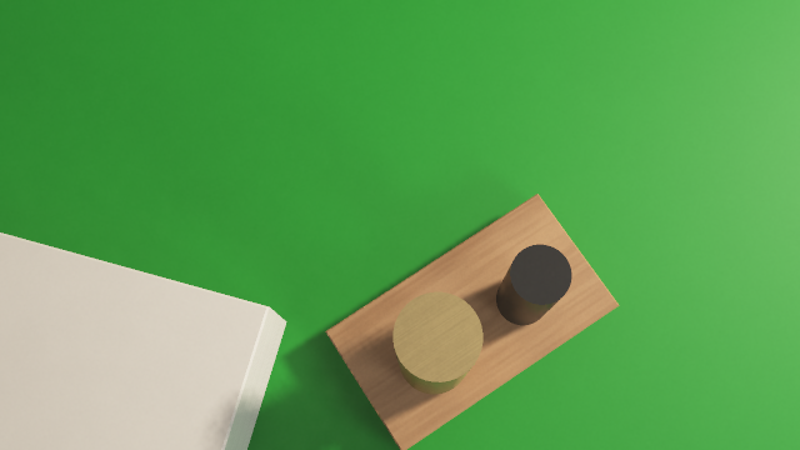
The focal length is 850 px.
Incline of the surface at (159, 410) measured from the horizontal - 0°
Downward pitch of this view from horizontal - 76°
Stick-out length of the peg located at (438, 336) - 7 centimeters
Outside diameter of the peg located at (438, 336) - 3 centimeters
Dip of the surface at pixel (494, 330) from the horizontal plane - 0°
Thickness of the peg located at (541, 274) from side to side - 2 centimeters
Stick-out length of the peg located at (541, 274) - 5 centimeters
